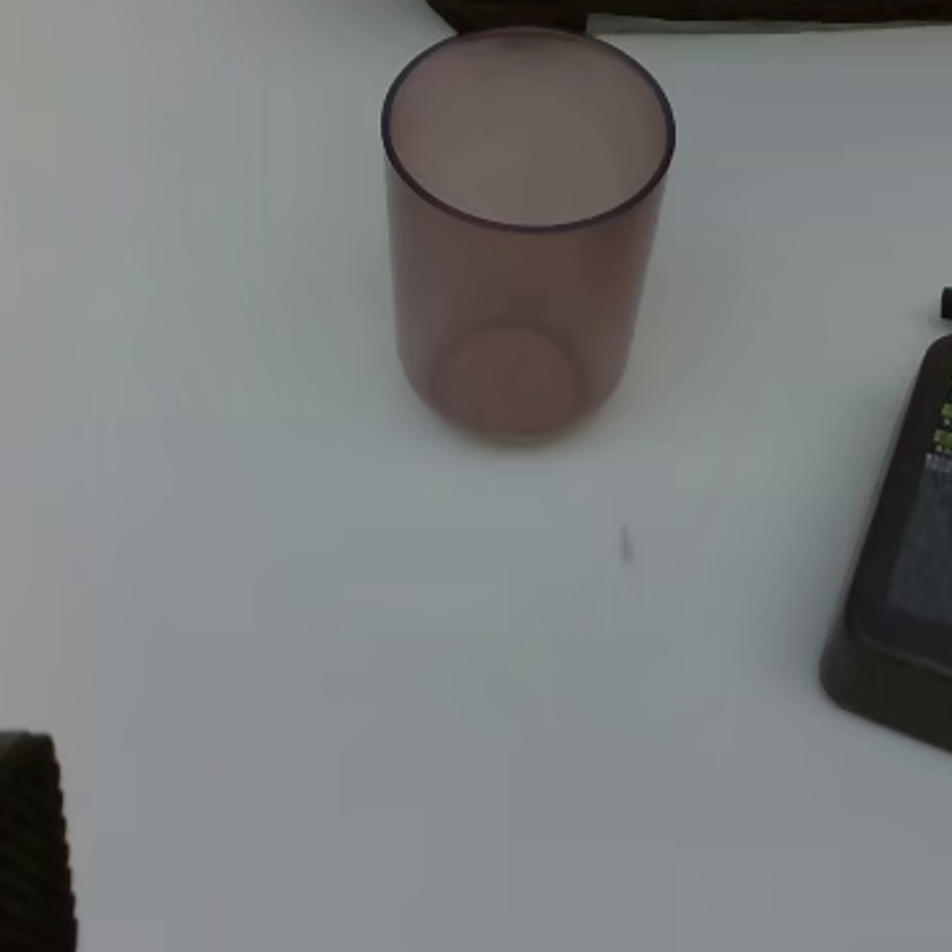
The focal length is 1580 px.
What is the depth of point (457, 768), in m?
0.385
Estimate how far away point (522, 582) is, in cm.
41.4
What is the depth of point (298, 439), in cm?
43.5
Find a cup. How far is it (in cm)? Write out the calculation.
Pixel: (528, 139)
Edges: (529, 29), (529, 436)
Apparent span = 436 - 29 = 407 px
Actual span: about 10.7 cm
Distance = focal length * actual span / apparent span = 1580 * 10.7 / 407 = 41.5 cm
